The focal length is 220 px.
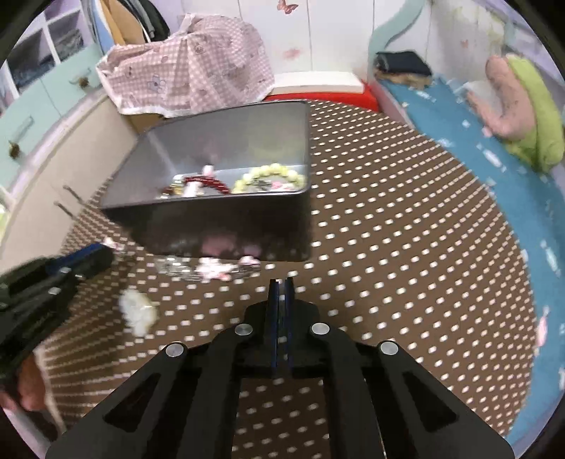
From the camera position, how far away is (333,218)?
165mm

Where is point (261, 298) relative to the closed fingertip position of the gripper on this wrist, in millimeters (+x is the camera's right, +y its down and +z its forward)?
(-13, 6, 10)

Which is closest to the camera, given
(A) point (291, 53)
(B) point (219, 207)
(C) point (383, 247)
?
(B) point (219, 207)

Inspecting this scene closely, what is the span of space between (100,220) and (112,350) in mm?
167

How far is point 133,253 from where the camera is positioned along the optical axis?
0.568 feet

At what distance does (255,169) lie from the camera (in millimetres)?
189

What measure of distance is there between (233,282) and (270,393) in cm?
8.0

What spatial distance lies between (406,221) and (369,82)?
1.475 m

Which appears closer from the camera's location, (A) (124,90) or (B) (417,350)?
(B) (417,350)

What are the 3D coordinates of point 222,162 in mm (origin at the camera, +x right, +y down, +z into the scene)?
(-52, -67, 190)

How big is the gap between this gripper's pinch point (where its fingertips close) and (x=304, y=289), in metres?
0.019

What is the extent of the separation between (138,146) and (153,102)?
777 mm

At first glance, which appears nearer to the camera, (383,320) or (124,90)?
(383,320)

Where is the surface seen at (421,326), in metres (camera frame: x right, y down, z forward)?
(0.093, 0.060, 0.112)

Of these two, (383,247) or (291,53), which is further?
(291,53)

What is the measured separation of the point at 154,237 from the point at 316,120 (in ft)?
0.707

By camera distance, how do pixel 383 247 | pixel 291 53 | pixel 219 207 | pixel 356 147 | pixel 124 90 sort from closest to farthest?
1. pixel 219 207
2. pixel 383 247
3. pixel 356 147
4. pixel 124 90
5. pixel 291 53

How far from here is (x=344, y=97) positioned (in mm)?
984

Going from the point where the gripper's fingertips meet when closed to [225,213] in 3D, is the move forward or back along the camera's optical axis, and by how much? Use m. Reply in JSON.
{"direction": "back", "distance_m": 0.021}

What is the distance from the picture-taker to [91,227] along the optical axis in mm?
206

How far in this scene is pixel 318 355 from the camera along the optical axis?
0.216 feet

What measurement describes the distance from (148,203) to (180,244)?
0.149 feet

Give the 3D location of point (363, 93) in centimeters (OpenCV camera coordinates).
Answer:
(48.1, -80.3, 97.9)

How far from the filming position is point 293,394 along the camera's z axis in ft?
0.344

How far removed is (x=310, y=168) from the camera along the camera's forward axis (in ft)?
0.325

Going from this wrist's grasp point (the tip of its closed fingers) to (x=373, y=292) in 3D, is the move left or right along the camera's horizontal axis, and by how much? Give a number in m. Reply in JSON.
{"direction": "right", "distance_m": 0.061}

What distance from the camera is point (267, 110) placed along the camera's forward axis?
14.0 cm
